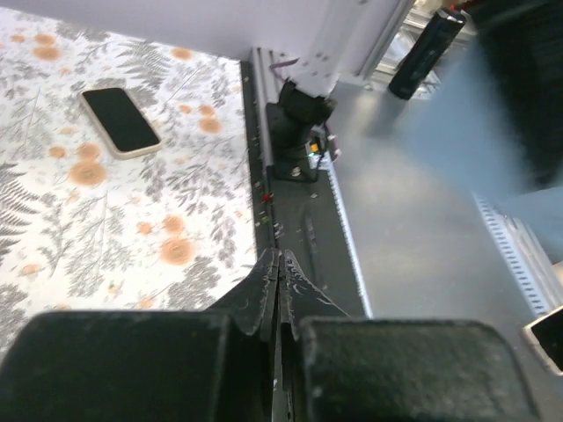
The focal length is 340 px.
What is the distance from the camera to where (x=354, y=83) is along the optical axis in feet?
2.827

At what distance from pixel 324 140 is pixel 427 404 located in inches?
26.68

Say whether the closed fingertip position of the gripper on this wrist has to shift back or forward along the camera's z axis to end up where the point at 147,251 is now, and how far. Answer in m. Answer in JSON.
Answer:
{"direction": "forward", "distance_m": 0.290}

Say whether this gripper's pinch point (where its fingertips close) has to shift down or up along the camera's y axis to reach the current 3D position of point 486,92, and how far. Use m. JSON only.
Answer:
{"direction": "up", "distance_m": 0.068}

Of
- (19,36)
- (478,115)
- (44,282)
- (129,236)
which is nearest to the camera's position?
(478,115)

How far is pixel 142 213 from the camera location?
1.537 feet

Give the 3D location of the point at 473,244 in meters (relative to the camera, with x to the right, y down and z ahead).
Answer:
(0.362, 0.058, 0.645)

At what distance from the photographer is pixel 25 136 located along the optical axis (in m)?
0.479

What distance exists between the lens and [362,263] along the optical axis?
21.09 inches

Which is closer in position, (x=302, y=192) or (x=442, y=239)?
(x=302, y=192)

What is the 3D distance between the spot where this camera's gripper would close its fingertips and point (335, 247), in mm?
397

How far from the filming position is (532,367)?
1.716 ft

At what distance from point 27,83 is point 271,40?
507 mm

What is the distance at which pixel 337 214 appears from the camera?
0.579 meters

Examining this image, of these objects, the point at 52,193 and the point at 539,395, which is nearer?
the point at 52,193

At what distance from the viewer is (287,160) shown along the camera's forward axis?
60.4 centimetres

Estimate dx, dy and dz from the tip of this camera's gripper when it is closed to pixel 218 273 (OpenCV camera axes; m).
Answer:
(-0.083, 0.059, 0.303)

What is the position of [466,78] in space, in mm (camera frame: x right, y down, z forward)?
(74, -54, 136)

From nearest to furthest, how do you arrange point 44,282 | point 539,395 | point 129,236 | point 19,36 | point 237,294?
point 237,294
point 44,282
point 129,236
point 539,395
point 19,36

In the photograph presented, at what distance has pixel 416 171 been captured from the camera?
0.722m

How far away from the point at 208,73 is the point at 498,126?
0.653 m

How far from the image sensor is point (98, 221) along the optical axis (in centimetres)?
44.1

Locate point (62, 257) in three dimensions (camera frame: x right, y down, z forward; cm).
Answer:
(-26.1, 5.1, 40.2)

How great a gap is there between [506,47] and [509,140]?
39mm

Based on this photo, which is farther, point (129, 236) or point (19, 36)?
point (19, 36)

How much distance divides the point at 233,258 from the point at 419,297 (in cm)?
29.4

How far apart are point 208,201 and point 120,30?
1.617ft
